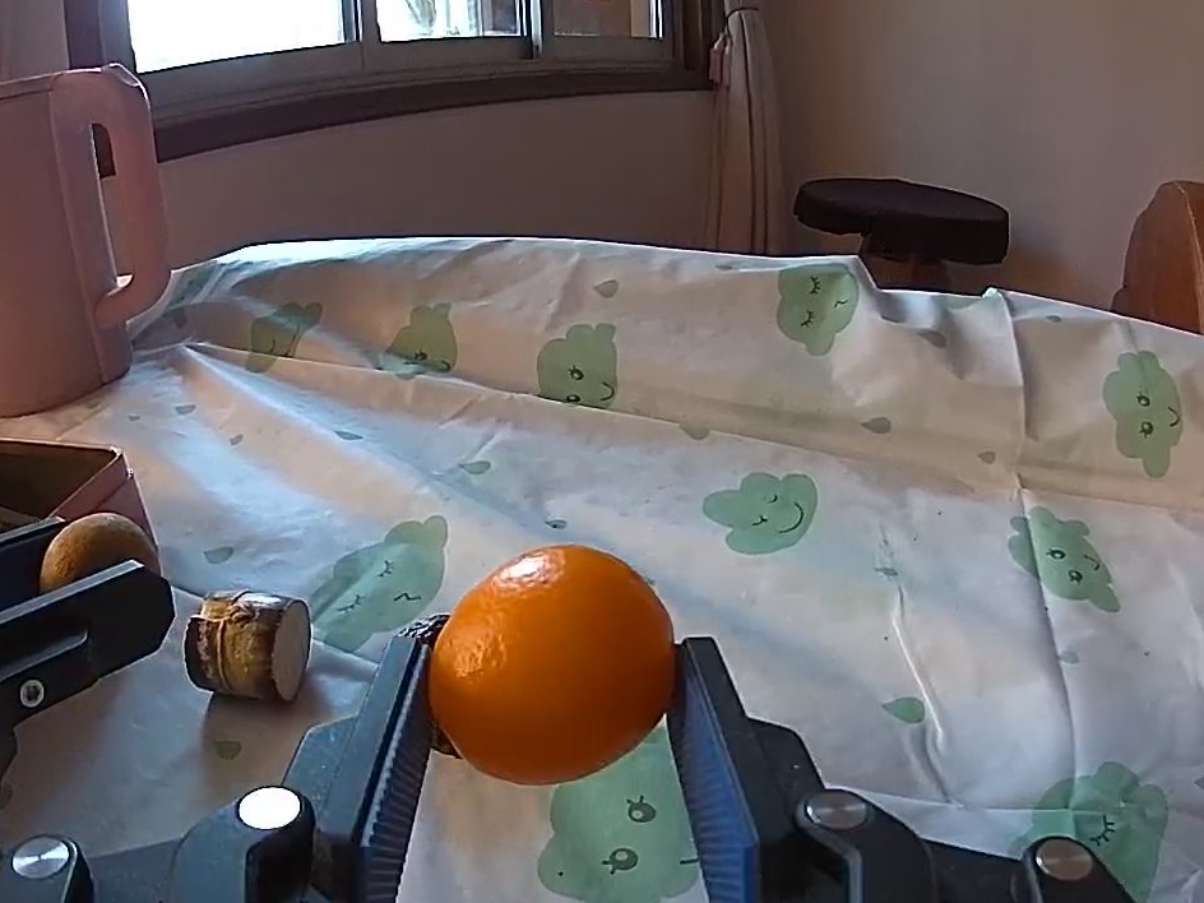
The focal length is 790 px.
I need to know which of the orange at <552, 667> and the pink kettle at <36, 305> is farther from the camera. The pink kettle
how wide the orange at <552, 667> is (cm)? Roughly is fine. 4 cm
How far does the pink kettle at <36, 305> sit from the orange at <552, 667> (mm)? 461 mm
